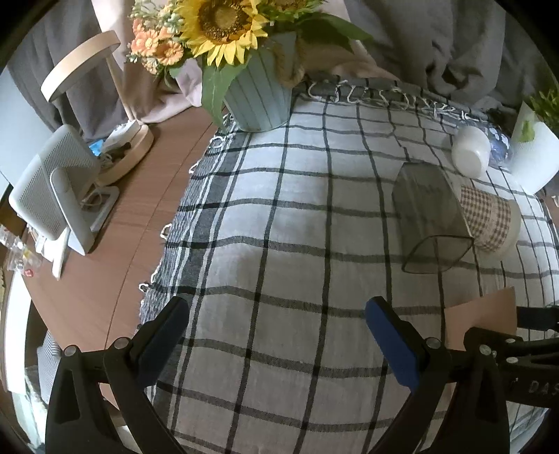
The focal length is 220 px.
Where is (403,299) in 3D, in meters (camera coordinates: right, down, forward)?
(0.117, 0.058, 0.169)

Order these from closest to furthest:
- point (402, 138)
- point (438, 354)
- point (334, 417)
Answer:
1. point (438, 354)
2. point (334, 417)
3. point (402, 138)

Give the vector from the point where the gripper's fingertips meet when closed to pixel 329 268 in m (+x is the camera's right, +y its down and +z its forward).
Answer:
(0.049, -0.005, 0.065)

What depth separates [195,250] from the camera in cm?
22.7

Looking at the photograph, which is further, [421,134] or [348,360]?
[421,134]

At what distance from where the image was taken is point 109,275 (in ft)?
0.769

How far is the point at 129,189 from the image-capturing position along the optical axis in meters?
0.321

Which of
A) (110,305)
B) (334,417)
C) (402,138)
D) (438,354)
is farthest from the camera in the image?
(402,138)

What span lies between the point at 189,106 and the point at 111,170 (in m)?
0.266

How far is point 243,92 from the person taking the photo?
0.811ft

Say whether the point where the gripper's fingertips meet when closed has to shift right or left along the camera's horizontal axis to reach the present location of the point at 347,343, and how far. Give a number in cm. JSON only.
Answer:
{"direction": "right", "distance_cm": 5.9}

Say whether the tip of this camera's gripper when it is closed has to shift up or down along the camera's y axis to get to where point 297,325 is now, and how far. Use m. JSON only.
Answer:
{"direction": "down", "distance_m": 0.043}

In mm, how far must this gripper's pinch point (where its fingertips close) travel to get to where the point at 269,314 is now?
63

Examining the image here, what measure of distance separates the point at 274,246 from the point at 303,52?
0.282m

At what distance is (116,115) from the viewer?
44.1 cm

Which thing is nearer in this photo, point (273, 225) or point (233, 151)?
point (273, 225)

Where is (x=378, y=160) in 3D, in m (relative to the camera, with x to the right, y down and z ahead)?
(0.137, -0.104, 0.256)

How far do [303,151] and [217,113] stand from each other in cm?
13.0

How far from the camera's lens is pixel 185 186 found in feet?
0.955

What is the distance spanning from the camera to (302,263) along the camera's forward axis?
0.665ft

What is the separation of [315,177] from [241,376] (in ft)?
0.759

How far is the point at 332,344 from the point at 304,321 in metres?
0.033

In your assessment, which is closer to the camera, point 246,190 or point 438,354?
point 438,354

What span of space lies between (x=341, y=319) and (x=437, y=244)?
5.33 inches

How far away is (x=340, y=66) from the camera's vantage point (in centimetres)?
33.1

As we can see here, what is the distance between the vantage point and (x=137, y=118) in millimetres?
421

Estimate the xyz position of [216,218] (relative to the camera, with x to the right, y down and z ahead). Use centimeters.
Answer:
(-7.2, -2.1, 24.4)
